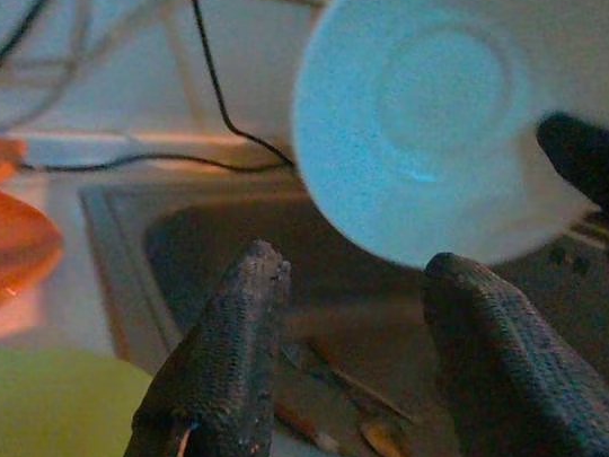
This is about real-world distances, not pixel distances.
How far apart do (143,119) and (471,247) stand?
387 millimetres

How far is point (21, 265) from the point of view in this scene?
28.1cm

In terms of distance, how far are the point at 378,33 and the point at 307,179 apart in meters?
0.08

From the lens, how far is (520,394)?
6.1 cm

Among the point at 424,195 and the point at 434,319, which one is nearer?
the point at 434,319

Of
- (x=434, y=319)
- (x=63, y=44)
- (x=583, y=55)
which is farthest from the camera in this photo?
(x=63, y=44)

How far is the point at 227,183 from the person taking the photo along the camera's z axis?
50.8cm

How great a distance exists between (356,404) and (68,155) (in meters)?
0.39

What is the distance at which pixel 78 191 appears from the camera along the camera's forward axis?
1.389ft

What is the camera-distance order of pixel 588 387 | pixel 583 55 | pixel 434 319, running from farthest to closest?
pixel 583 55 → pixel 434 319 → pixel 588 387

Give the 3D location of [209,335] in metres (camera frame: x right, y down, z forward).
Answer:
(-0.014, 0.016, 0.069)

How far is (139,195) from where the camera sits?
0.43 m

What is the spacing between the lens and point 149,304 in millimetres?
272

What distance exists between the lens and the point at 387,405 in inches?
18.94

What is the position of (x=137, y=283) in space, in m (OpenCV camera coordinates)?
(-0.106, 0.035, 0.291)

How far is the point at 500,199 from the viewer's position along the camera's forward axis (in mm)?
256

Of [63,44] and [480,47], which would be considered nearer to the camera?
[480,47]

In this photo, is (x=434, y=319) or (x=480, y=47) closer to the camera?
(x=434, y=319)

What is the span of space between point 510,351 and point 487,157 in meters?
0.21

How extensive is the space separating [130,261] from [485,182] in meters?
0.24

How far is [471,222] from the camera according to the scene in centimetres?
25.6

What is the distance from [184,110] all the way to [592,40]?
1.337ft

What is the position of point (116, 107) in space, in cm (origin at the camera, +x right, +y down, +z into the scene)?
(-19.7, -12.6, 48.3)
